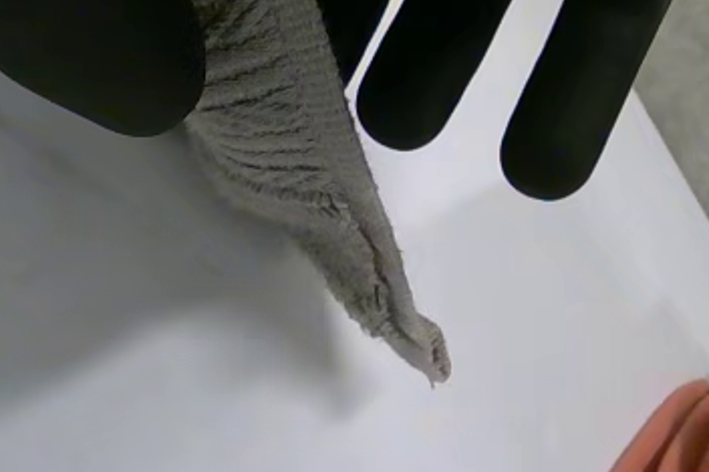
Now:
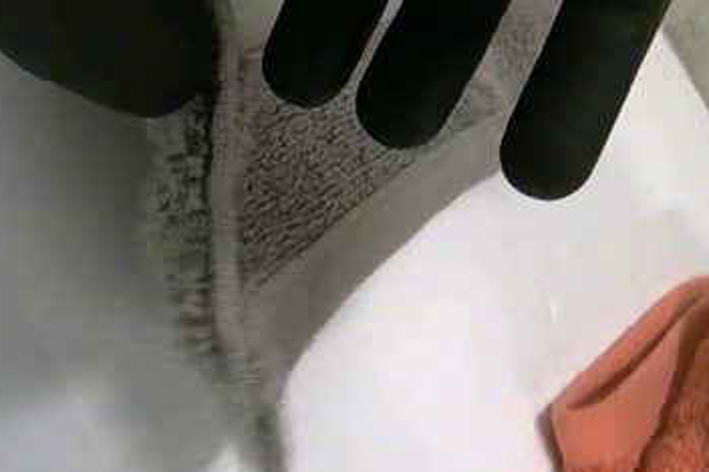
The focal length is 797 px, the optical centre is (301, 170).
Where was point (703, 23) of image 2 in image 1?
[688, 105]
